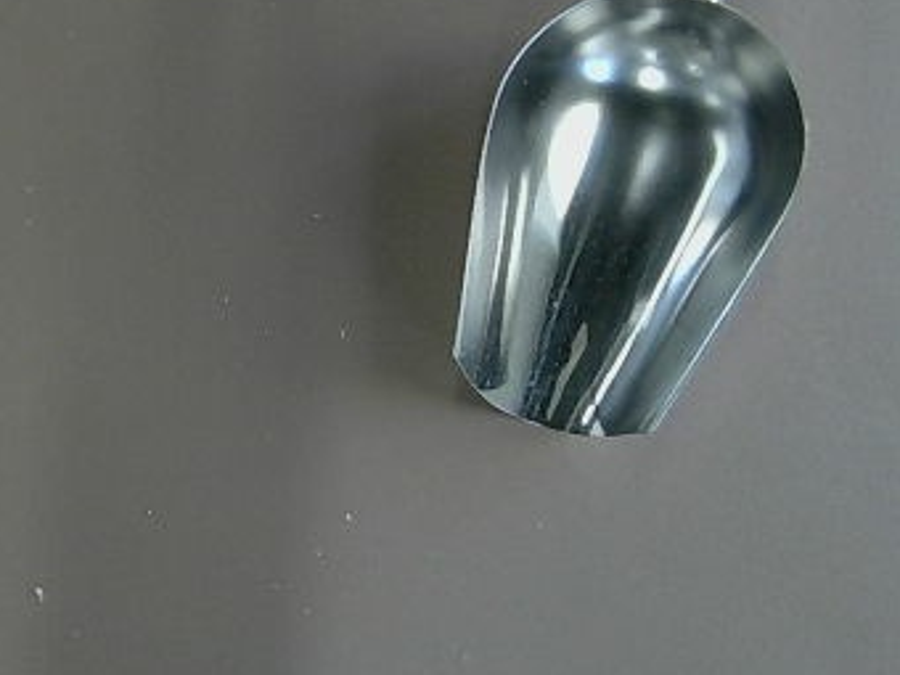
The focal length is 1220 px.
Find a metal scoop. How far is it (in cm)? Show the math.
Position in the image: (628, 236)
Endpoints: (566, 9), (803, 128)
Span in the image = √((803 - 566)² + (128 - 9)²) = 265 px
Real span ≈ 8.3 cm
Distance = focal length × real span / span in the image = 1220 × 8.3 / 265 = 38.2 cm
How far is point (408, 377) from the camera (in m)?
0.43
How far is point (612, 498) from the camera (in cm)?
42.1
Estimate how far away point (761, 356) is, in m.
0.42
